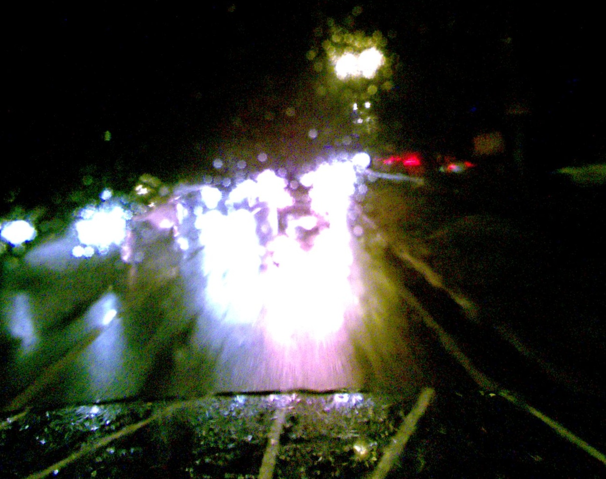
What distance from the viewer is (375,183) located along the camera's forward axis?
26.5 m

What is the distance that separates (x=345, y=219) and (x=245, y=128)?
5734 centimetres

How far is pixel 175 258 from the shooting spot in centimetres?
837

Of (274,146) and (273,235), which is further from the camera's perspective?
(274,146)

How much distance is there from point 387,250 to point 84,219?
17.9 feet

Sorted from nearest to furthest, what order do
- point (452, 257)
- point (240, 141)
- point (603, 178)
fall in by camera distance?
point (452, 257) → point (603, 178) → point (240, 141)

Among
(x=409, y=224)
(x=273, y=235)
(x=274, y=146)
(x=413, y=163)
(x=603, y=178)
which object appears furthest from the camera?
(x=274, y=146)

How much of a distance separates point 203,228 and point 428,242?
23.7 ft

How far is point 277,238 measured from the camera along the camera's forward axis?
34.2 feet

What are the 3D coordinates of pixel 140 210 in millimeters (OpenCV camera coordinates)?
(-3136, -545, 8141)

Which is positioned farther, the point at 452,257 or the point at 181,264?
the point at 181,264

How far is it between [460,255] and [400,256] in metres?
1.00

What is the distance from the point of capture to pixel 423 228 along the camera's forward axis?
980cm

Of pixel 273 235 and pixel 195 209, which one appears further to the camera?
pixel 195 209

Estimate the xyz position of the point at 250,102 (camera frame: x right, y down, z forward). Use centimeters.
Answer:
(-805, -2074, 6262)

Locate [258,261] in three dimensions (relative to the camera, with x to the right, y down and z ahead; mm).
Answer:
(-819, 399, 7938)

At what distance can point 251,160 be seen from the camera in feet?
214

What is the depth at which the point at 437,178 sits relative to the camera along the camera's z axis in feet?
42.8

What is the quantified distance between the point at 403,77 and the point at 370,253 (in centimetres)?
652

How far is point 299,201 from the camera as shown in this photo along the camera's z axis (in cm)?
1190

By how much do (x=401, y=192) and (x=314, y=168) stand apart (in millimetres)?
5441

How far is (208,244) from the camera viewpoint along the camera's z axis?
9.89 m

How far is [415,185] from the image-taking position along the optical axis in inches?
649
